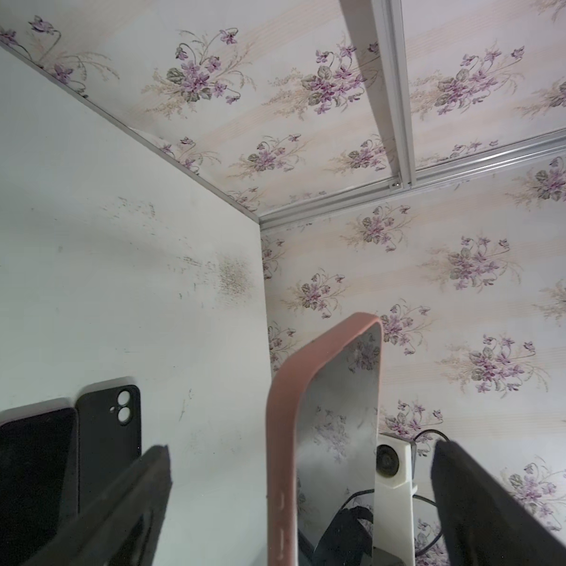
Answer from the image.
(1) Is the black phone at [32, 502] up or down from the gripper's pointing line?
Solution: Down.
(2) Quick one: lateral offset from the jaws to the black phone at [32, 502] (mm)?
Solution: Left by 245 mm.
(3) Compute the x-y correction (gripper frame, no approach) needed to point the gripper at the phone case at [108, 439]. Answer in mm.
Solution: Left by 224 mm and down by 227 mm.
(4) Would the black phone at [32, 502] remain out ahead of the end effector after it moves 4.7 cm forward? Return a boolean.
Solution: True
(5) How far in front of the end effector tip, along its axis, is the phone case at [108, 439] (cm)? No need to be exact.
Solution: 18 cm.
